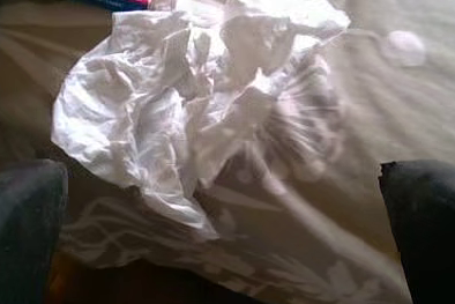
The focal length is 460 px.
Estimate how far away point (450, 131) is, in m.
0.22
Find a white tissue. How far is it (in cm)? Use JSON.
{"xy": [165, 101], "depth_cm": 21.8}
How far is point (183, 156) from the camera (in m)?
0.22
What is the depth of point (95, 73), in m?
0.21
